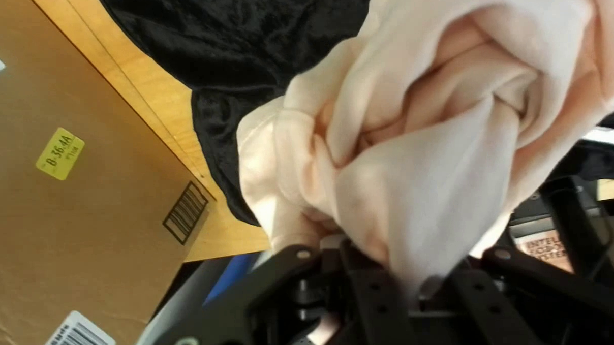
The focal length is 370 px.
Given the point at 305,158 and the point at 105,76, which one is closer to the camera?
the point at 305,158

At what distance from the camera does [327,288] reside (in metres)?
0.12

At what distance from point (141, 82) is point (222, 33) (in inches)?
4.69

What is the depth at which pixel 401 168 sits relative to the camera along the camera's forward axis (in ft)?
0.36

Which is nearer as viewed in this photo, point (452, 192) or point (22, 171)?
point (452, 192)

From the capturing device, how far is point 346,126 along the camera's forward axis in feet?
0.41

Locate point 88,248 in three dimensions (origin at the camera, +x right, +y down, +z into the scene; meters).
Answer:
(-0.191, 0.066, 0.327)

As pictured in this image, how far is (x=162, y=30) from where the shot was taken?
354 millimetres

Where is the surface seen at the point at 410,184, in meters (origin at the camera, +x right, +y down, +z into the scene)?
(0.031, 0.003, 0.110)

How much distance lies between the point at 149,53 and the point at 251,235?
0.27 metres

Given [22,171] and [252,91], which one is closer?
[22,171]

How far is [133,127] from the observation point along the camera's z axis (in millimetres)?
418

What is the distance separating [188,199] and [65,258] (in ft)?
0.54

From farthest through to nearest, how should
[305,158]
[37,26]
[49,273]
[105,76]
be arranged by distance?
[105,76], [37,26], [49,273], [305,158]

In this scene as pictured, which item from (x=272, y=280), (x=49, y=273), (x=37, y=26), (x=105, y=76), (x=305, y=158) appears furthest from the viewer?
(x=105, y=76)

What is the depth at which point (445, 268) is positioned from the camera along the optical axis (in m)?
0.11

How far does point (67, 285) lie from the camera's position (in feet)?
0.99

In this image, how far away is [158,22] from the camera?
35.0cm

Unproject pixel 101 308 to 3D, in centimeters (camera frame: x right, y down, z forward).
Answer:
(-17.7, 11.7, 32.1)

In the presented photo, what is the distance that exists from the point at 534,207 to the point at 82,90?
47.0cm

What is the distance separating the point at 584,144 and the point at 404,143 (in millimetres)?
314

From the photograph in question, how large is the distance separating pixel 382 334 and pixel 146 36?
0.37 metres

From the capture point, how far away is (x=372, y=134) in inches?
4.99
